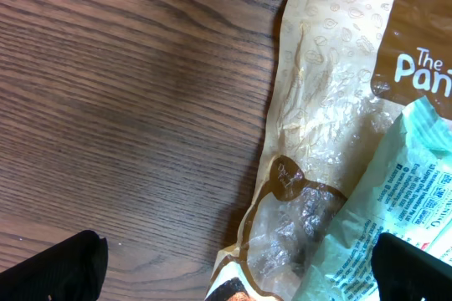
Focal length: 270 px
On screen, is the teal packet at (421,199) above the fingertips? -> Yes.
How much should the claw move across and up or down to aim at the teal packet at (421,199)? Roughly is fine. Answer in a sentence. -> The offset is 7 cm to the right and 2 cm up.
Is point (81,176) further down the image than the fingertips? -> No.
